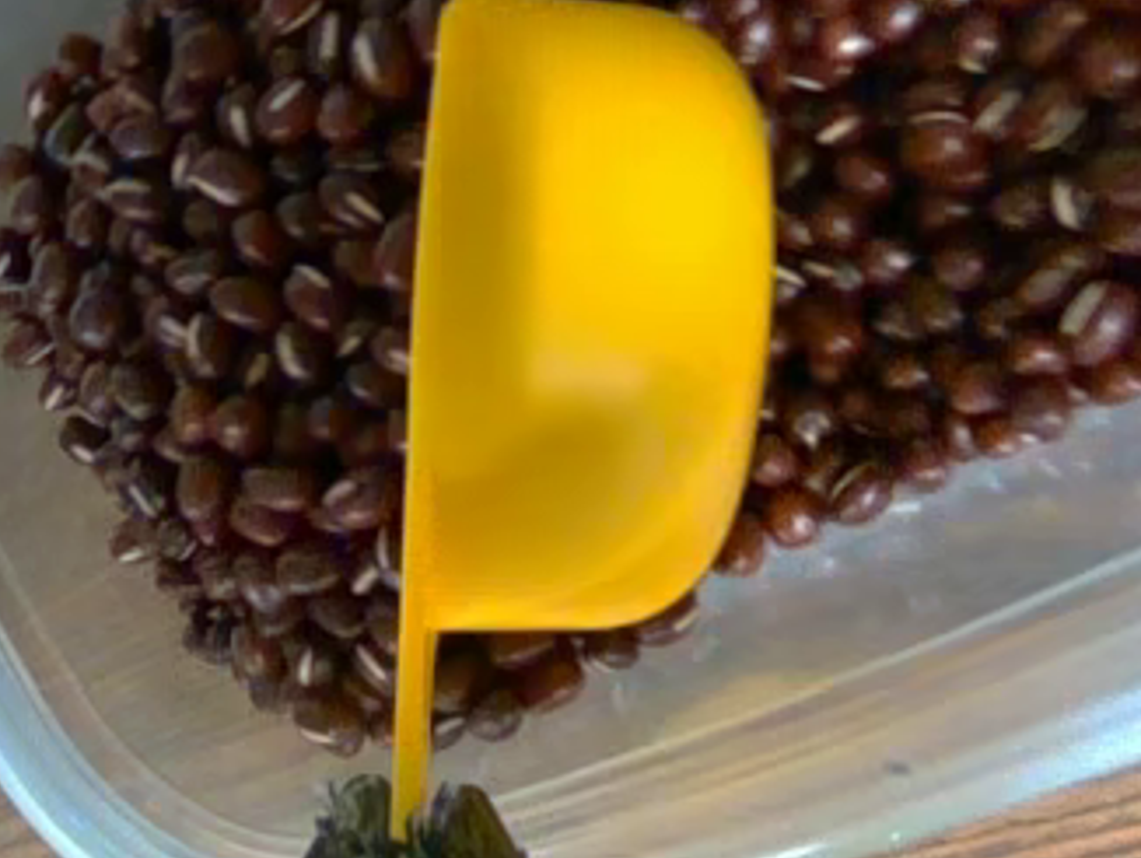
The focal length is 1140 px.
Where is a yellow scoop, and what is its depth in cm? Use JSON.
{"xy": [593, 215], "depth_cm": 9.7}
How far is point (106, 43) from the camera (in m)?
0.13
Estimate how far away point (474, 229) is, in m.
0.10
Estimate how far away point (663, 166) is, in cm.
9.9
